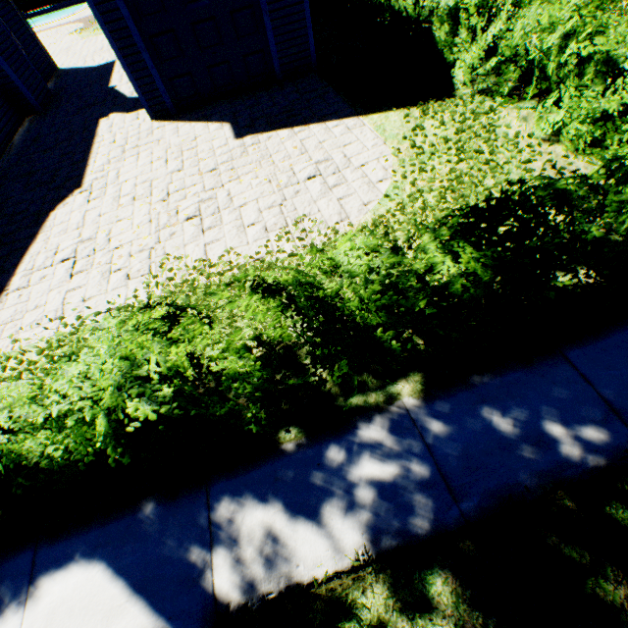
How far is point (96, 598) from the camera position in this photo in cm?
283

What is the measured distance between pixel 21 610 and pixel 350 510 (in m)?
3.14

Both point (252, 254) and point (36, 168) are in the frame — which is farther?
point (36, 168)

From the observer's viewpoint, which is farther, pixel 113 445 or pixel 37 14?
pixel 37 14

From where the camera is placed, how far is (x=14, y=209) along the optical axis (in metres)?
7.58

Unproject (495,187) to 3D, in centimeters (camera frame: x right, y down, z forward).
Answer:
(298, -207, 516)

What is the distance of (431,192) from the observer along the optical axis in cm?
541

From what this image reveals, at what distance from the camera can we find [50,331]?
5.00 meters

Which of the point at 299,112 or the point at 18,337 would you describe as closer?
the point at 18,337

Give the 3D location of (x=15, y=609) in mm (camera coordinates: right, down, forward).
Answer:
(-2738, 2711, 2877)

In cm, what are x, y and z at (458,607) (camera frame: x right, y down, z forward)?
(111, 225, 241)

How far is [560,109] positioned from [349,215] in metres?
4.62

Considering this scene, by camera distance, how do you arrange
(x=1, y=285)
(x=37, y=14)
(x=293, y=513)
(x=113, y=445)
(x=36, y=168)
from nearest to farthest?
1. (x=113, y=445)
2. (x=293, y=513)
3. (x=1, y=285)
4. (x=36, y=168)
5. (x=37, y=14)

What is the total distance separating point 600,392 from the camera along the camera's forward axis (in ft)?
10.2

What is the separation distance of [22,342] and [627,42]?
32.3 ft

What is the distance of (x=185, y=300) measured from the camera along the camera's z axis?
113 inches

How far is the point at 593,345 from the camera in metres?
3.38

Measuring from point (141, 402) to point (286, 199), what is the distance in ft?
15.5

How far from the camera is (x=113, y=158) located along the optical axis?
8.31 m

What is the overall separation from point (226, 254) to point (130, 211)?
117 inches

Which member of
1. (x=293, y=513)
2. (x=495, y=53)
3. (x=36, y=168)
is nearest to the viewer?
(x=293, y=513)

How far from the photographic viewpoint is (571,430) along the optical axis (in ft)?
9.72

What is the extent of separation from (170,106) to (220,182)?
4645 millimetres
